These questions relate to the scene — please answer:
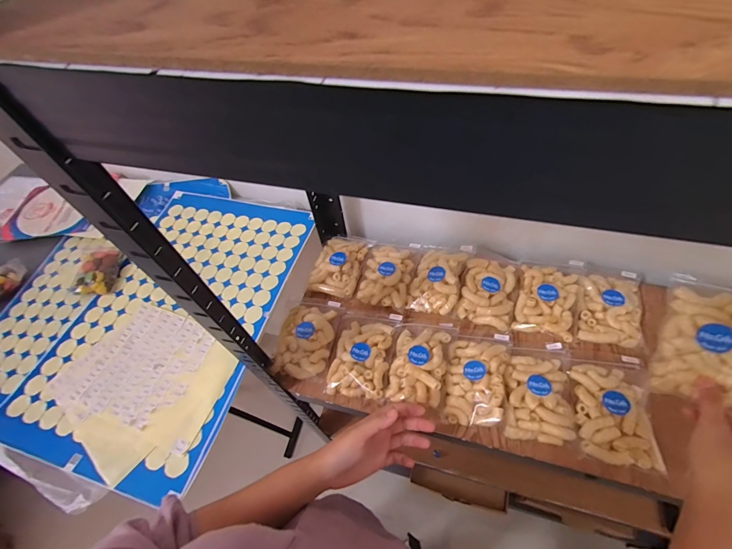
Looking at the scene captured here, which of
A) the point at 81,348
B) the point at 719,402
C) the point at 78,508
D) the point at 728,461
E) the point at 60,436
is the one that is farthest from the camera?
the point at 81,348

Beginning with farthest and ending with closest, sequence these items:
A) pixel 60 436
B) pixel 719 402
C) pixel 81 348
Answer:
1. pixel 81 348
2. pixel 60 436
3. pixel 719 402

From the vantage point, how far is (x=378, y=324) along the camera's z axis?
1.789 feet

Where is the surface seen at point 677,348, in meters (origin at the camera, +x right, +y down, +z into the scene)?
(0.344, 0.081, 0.382)

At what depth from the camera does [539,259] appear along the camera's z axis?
607 millimetres

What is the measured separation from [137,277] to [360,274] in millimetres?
399

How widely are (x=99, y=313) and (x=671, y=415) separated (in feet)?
2.858

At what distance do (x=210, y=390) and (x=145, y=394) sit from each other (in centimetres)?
10.2

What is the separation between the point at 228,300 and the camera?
1.858 feet

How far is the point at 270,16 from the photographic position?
0.394 ft

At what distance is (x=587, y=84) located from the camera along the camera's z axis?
3.38 inches

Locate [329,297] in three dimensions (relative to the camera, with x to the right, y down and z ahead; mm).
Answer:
(-64, 39, 597)

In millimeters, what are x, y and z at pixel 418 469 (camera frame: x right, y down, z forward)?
(148, 546, 968)

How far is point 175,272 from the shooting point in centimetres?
30.7

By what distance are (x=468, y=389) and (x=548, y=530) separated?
3.145ft

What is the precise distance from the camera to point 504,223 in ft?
2.003

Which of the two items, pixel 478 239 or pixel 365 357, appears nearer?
pixel 365 357

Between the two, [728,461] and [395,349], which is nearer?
[728,461]

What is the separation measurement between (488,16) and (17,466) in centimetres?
68.6

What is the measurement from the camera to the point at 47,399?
1.641 feet

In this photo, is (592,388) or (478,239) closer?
(592,388)

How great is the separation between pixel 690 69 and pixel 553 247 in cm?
56.9

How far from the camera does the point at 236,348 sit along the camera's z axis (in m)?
0.397
